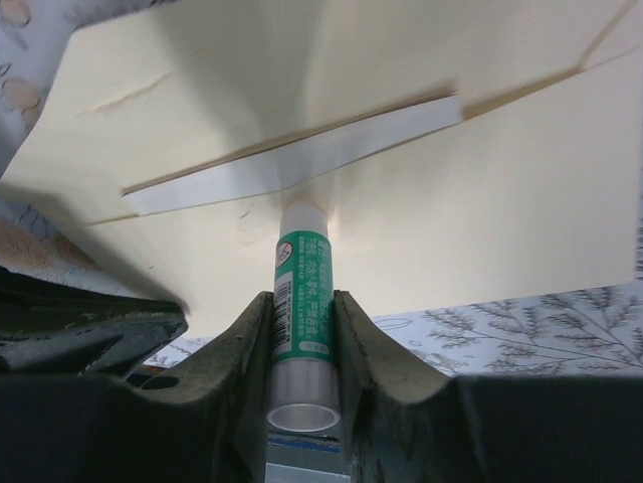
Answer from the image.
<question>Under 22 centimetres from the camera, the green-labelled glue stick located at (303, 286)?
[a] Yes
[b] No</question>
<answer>[a] Yes</answer>
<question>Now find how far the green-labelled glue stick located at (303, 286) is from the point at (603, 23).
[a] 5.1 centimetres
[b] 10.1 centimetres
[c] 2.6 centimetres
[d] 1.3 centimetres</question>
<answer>[b] 10.1 centimetres</answer>
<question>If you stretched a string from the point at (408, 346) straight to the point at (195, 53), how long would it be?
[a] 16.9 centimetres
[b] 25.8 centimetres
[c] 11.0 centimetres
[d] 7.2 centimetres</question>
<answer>[a] 16.9 centimetres</answer>
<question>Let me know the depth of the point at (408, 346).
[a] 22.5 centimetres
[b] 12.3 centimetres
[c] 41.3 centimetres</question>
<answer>[a] 22.5 centimetres</answer>
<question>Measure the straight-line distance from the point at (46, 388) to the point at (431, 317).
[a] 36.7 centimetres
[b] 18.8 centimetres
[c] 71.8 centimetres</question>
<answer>[b] 18.8 centimetres</answer>
